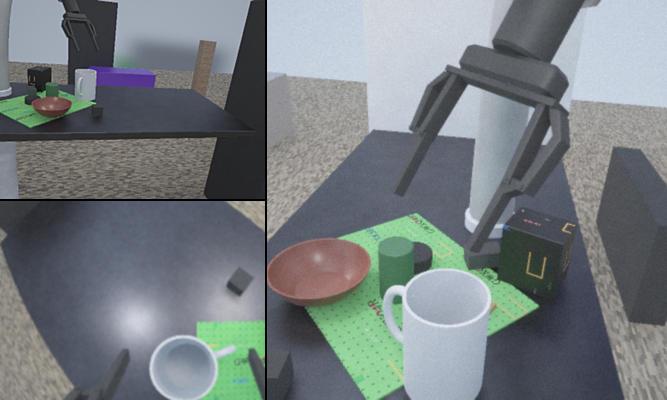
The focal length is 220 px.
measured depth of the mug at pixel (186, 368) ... 0.361 m
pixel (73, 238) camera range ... 0.512 m
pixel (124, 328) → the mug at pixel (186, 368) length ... 0.135 m
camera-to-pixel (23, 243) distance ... 0.561 m
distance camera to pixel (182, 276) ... 0.413 m
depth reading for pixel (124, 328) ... 0.418 m
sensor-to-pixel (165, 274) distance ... 0.423 m
